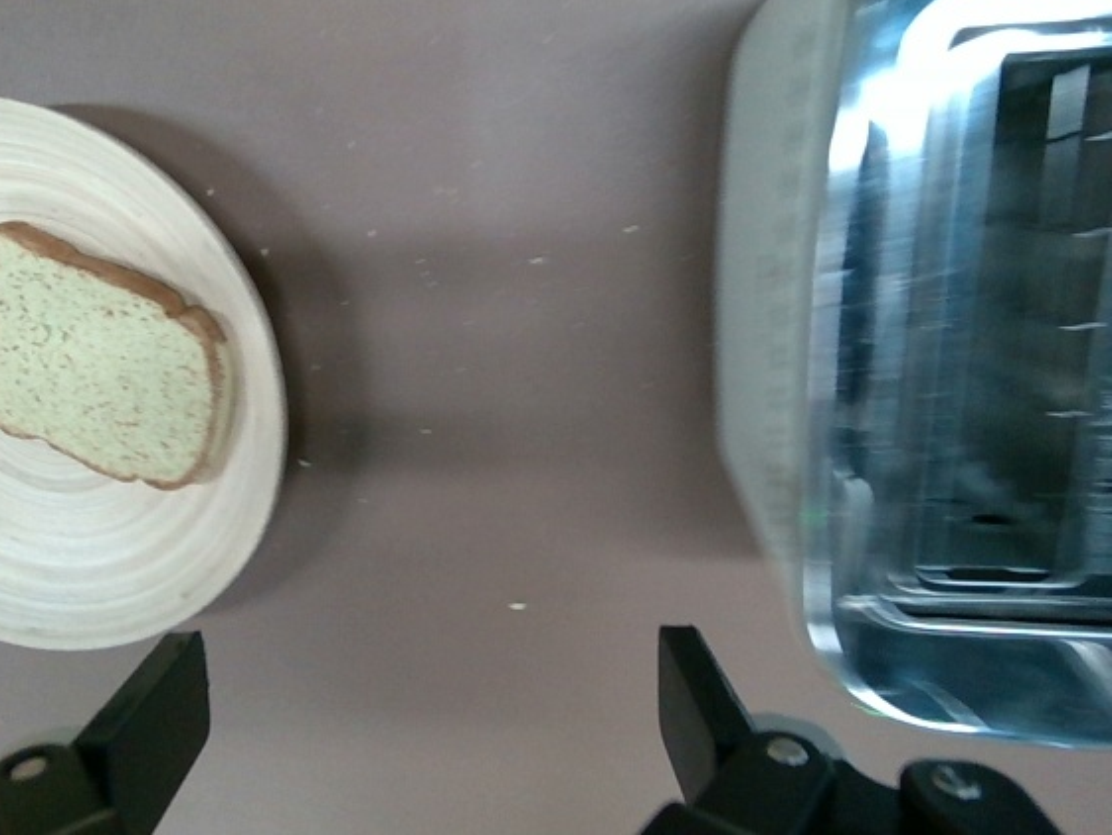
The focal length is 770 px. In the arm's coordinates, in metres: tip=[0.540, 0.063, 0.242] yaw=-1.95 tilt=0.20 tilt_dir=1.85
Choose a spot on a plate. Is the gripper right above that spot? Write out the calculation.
Plate: pixel (28, 549)
Going straight down, the gripper lands at: (530, 369)
Offset right in the image ≈ -0.301 m
Offset up in the image ≈ -0.115 m
Image right, in the arm's axes = (cos(yaw), sin(yaw)) = (cos(-1.95), sin(-1.95)) = (-0.370, -0.929)
Image up, in the arm's axes = (-sin(yaw), cos(yaw)) = (0.929, -0.370)
Move = offset right * image right + offset up * image up = -0.301 * (-0.370, -0.929) + (-0.115) * (0.929, -0.370) = (0.005, 0.322) m
Target = tip + move = (0.540, 0.063) + (0.005, 0.322) = (0.545, 0.385) m
Length of the move = sqrt(0.005^2 + 0.322^2) = 0.322 m
Lined up (within 0.02 m)? 0.322 >= 0.02, so no
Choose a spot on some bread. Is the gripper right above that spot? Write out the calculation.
Bread: pixel (103, 369)
Going straight down, the gripper lands at: (530, 369)
Offset right in the image ≈ -0.216 m
Offset up in the image ≈ 0.004 m
Image right, in the arm's axes = (cos(yaw), sin(yaw)) = (cos(-1.95), sin(-1.95)) = (-0.370, -0.929)
Image up, in the arm's axes = (-sin(yaw), cos(yaw)) = (0.929, -0.370)
Move = offset right * image right + offset up * image up = -0.216 * (-0.370, -0.929) + 0.004 * (0.929, -0.370) = (0.084, 0.199) m
Target = tip + move = (0.540, 0.063) + (0.084, 0.199) = (0.624, 0.262) m
Length of the move = sqrt(0.084^2 + 0.199^2) = 0.216 m
Lined up (within 0.02 m)? 0.216 >= 0.02, so no
